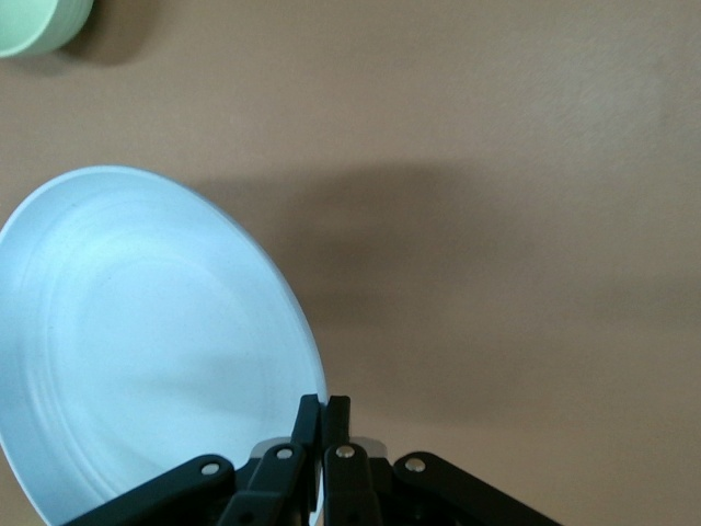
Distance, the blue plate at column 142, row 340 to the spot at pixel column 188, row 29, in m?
Around 0.220 m
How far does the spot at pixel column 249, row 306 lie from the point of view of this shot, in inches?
Around 7.2 in
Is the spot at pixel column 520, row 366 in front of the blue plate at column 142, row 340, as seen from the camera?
Nope
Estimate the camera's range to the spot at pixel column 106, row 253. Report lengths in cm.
Around 19.7 cm
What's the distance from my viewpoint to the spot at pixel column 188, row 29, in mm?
Around 294 mm
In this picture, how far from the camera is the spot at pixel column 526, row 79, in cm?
Around 26.1 cm
